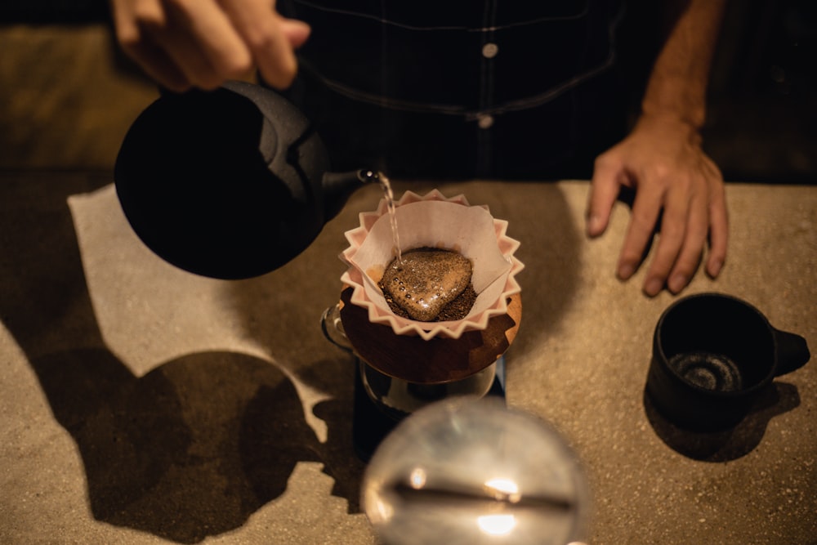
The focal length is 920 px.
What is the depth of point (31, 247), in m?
0.886
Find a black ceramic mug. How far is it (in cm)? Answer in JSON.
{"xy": [716, 360], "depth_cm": 77.2}
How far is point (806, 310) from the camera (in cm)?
83.5
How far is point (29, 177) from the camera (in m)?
0.937
